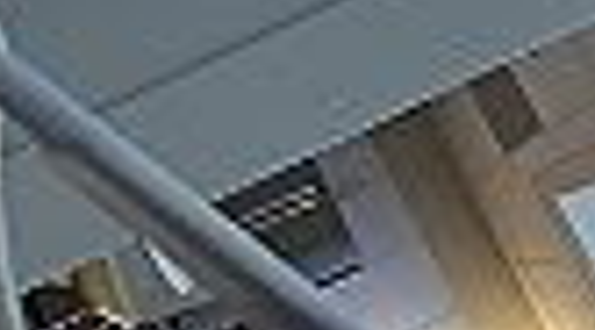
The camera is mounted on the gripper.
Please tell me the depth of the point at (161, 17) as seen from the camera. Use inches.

About 18.2 inches.

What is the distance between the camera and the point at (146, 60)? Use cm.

About 46.2 centimeters.

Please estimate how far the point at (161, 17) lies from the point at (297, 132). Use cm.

About 13.0 centimeters.

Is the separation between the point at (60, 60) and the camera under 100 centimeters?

Yes.

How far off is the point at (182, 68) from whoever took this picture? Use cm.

About 46.6 centimeters.

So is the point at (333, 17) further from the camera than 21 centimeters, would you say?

Yes.

